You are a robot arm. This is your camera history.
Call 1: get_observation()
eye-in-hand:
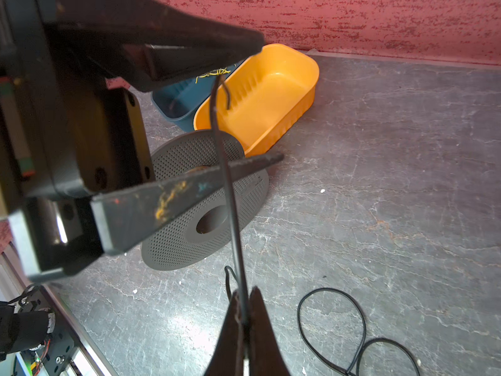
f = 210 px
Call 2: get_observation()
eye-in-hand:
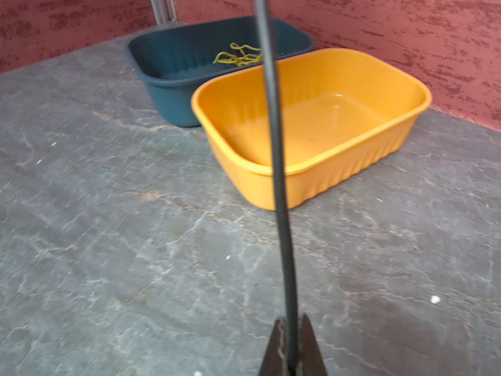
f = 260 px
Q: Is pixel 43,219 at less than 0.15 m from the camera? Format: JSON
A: {"value": false}
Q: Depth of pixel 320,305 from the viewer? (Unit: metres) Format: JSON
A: {"value_m": 0.194}
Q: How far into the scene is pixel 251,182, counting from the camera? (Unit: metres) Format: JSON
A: {"value_m": 0.221}
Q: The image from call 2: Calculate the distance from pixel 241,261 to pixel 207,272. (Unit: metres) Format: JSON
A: {"value_m": 0.028}
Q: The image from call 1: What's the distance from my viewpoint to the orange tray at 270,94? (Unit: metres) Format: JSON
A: {"value_m": 0.473}
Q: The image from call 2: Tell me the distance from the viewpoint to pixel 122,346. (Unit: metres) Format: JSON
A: {"value_m": 0.193}
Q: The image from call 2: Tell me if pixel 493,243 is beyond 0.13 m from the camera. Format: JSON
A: {"value": true}
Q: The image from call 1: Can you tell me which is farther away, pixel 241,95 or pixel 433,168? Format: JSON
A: {"value": "pixel 241,95"}
